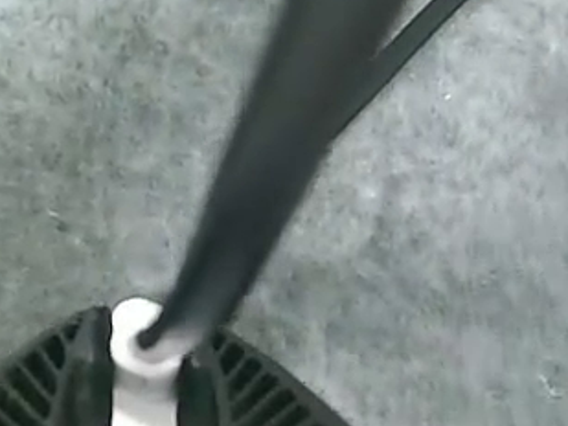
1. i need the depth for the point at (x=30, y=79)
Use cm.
about 17.4 cm
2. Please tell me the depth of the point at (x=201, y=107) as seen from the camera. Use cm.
about 17.4 cm
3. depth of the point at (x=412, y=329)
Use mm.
about 173 mm
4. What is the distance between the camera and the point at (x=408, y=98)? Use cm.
about 17.6 cm
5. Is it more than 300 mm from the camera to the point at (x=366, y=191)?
nope
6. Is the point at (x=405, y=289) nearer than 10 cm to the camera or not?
nope
